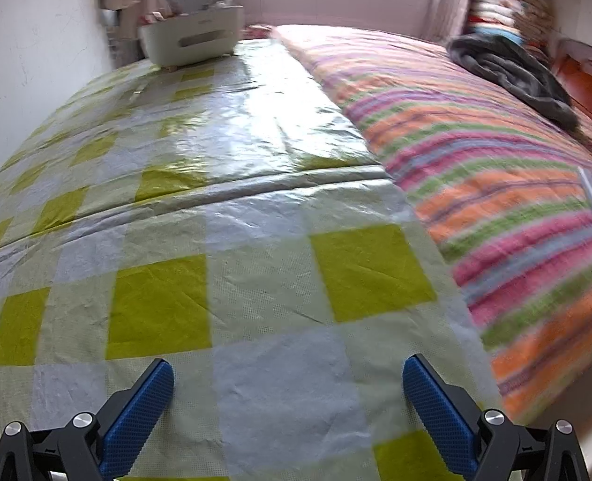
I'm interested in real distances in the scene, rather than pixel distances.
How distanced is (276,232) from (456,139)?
0.221 metres

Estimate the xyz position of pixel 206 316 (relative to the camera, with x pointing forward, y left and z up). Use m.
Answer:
(0.125, 0.042, -0.035)

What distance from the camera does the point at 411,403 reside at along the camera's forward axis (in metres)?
0.098

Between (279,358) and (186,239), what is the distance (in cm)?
8.8

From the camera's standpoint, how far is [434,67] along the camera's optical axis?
50.3cm

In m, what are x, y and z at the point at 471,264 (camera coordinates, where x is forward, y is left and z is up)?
(0.172, -0.122, -0.013)

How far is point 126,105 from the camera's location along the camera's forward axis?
0.349 meters

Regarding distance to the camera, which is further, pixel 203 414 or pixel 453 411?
pixel 203 414

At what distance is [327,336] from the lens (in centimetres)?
12.0

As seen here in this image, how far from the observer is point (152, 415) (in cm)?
8.0

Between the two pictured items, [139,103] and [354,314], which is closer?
[354,314]

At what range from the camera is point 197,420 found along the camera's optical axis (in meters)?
0.093

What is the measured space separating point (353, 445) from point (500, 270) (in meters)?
0.149

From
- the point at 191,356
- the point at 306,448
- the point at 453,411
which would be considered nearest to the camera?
the point at 453,411

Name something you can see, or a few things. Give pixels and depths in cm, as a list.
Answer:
- checked cloth (204, 249): 15.3 cm

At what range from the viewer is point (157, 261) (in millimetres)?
148

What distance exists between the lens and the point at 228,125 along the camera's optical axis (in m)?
0.260

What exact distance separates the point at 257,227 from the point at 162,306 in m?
0.068
